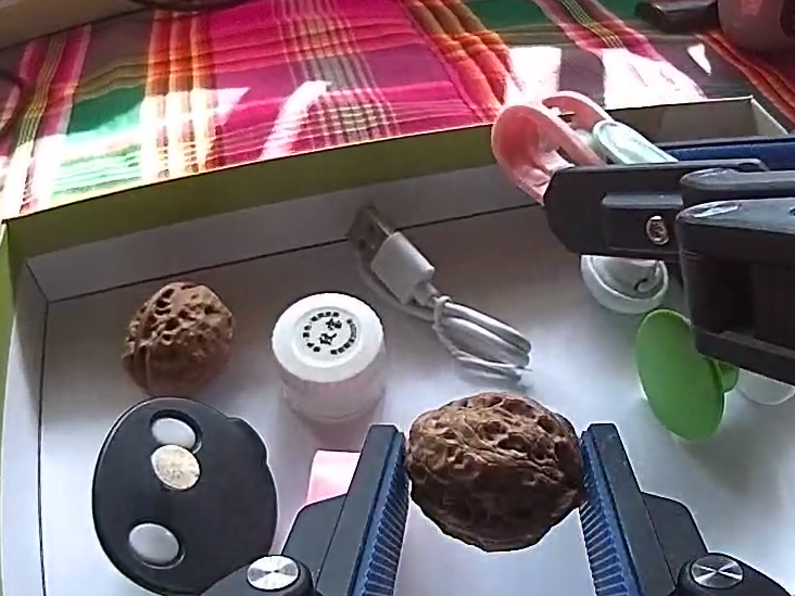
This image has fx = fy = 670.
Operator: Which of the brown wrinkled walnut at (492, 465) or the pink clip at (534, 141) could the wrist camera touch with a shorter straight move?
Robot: the brown wrinkled walnut
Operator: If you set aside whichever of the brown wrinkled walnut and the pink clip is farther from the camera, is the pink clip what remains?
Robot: no
